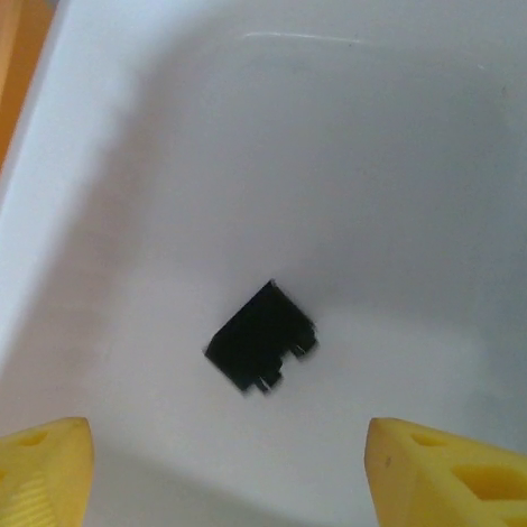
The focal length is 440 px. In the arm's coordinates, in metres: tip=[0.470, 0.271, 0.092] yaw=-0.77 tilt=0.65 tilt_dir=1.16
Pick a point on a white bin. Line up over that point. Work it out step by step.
White bin: pixel (316, 40)
Where the gripper would land: (279, 398)
Error right in the picture ≈ 0.018 m
Error up in the picture ≈ 0.136 m
Picture right, in the arm's axes = (cos(yaw), sin(yaw)) = (cos(-0.77), sin(-0.77)) = (0.718, -0.696)
Picture up, in the arm's axes = (-sin(yaw), cos(yaw)) = (0.696, 0.718)
Move = error right × picture right + error up × picture up = 0.018 × (0.718, -0.696) + 0.136 × (0.696, 0.718) = (0.108, 0.085) m
New position = tip + move = (0.470, 0.271) + (0.108, 0.085) = (0.578, 0.356) m
Length of the move = √(0.108² + 0.085²) = 0.137 m
Lined up before moving (within 0.02 m)? 0.137 ≥ 0.02, so no
